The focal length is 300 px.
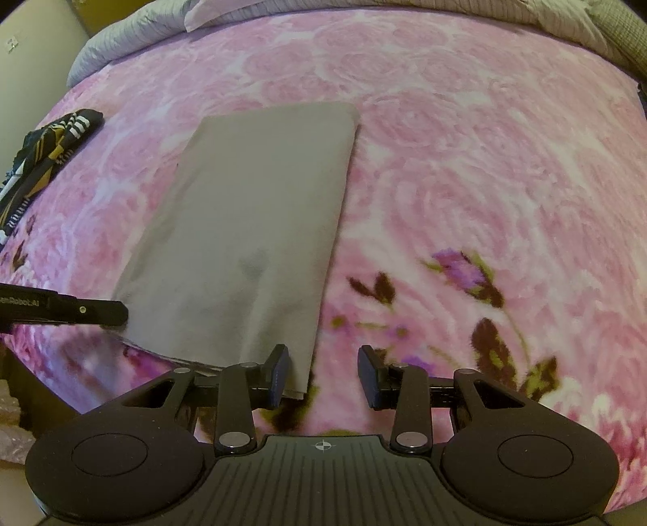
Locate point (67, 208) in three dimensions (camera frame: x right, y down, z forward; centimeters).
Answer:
(-36.1, -10.3, 31.0)

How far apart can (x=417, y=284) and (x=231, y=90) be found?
361 mm

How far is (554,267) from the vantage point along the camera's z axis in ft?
0.567

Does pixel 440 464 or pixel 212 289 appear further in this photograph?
pixel 212 289

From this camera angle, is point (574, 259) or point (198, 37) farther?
point (198, 37)

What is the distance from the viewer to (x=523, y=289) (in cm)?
17.1

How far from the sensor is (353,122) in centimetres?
26.1

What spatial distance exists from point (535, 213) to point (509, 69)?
11.64 inches

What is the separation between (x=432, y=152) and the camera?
0.777 feet

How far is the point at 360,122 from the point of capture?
26.8cm

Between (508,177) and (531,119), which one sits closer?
(508,177)

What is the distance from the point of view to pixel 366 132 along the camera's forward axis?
25.9 cm

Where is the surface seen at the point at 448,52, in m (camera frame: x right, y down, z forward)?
(0.193, -0.341, 0.325)

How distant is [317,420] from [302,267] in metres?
0.097

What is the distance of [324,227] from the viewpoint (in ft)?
0.694

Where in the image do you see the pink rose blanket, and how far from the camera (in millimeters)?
(465,170), 222 millimeters

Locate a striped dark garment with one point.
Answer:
(45,150)

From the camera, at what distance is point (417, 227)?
20.4 cm

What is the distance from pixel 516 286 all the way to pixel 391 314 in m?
0.092
